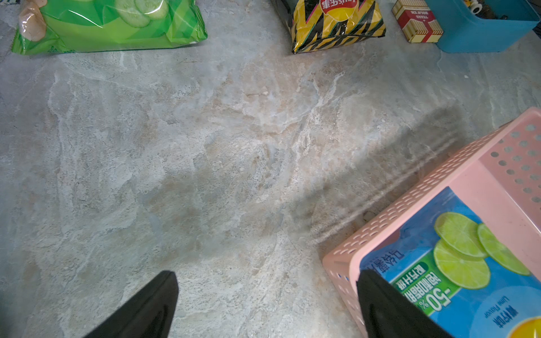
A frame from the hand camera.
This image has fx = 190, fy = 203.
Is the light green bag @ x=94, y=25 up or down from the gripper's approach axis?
You'd move up.
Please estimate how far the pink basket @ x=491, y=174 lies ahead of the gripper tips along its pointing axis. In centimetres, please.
About 20.0 cm, forward only.
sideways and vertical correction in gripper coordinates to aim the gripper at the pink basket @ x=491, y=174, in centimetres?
The gripper should go 35.0 cm right and 4.8 cm down.
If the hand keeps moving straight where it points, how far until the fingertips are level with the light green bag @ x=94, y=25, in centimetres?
Close to 21.1 cm.
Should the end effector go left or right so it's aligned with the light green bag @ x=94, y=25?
Left, judging by the image.
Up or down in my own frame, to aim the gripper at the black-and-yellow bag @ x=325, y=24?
Shift up.
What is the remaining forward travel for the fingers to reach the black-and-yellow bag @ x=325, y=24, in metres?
0.295 m from the fingertips.
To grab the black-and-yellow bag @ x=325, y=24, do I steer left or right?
Looks like right.
